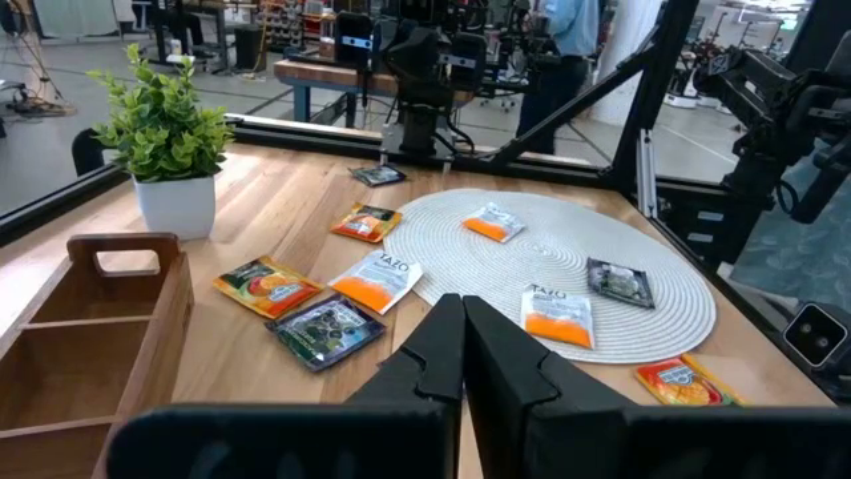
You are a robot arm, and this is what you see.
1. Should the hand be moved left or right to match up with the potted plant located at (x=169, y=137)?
Left.
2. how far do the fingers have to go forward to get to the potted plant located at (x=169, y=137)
11.9 inches.
